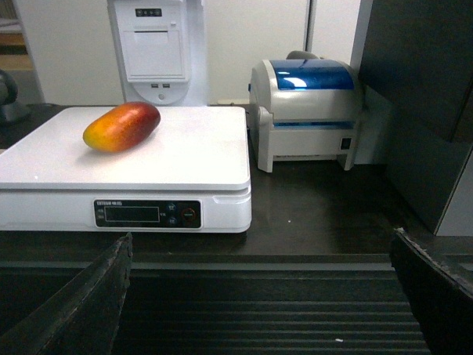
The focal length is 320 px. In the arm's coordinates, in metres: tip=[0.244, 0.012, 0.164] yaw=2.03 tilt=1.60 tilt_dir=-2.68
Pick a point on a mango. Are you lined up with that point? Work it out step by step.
Mango: at (121, 125)
Spot straight below the gripper: below the image
Gap right in the image ≈ -0.155 m
Gap up in the image ≈ 0.320 m
Image right, in the arm's axes = (cos(yaw), sin(yaw)) = (cos(2.03), sin(2.03)) = (-0.443, 0.896)
Image up, in the arm's axes = (-sin(yaw), cos(yaw)) = (-0.896, -0.443)
Move = gap right × image right + gap up × image up = -0.155 × (-0.443, 0.896) + 0.320 × (-0.896, -0.443) = (-0.218, -0.281) m
New position = tip + move = (0.244, 0.012) + (-0.218, -0.281) = (0.026, -0.269) m
Distance to move = √((-0.218)² + (-0.281)²) = 0.356 m
Lined up (within 0.02 m)? 0.356 ≥ 0.02, so no
